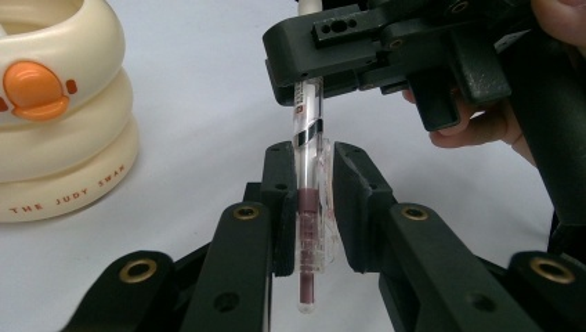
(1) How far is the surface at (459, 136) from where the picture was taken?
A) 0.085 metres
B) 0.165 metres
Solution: B
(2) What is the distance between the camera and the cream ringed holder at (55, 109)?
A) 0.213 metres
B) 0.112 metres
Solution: B
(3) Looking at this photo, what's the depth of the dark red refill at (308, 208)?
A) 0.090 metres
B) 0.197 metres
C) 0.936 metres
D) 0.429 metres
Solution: A
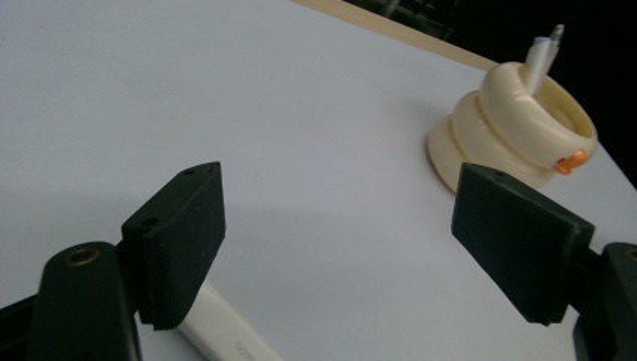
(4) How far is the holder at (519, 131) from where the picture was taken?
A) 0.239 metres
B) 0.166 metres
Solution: A
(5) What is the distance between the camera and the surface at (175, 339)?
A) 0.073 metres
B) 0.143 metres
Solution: B
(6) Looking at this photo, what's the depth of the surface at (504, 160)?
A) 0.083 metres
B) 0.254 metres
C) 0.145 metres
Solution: B
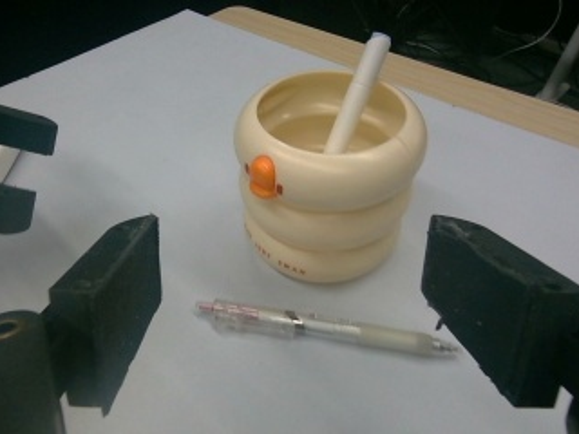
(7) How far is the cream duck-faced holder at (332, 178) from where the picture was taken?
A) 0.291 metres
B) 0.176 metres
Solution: B
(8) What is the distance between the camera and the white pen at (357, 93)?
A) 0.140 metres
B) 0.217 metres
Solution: B
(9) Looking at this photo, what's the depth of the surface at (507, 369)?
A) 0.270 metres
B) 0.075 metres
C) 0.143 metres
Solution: B
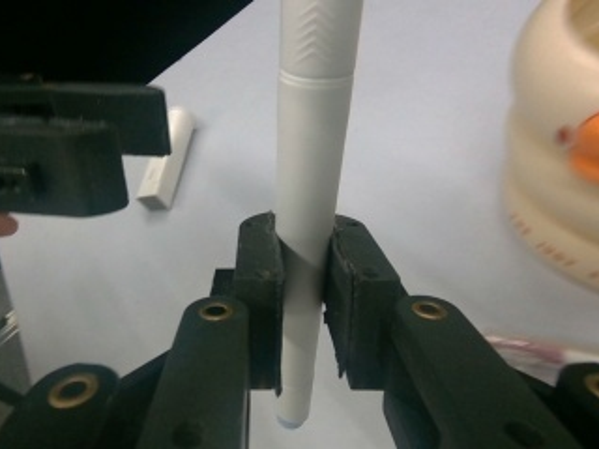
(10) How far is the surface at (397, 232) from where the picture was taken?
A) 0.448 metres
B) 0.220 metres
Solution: B
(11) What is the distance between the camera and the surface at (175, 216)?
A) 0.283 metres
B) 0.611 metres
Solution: A
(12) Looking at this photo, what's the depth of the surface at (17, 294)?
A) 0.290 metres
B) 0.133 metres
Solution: A
